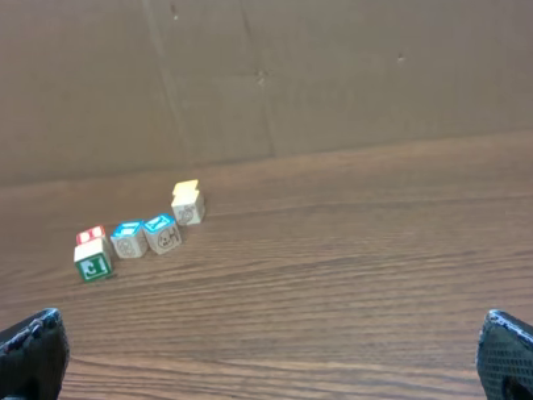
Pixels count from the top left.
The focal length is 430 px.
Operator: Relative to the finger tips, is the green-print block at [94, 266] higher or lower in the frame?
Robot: The green-print block at [94, 266] is higher in the frame.
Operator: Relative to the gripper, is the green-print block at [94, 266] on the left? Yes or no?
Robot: yes
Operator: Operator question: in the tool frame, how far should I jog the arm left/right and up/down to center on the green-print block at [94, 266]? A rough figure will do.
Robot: You'd move 0.19 metres left and 0.20 metres down.
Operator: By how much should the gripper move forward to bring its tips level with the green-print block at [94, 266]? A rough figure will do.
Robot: 0.30 metres ahead.
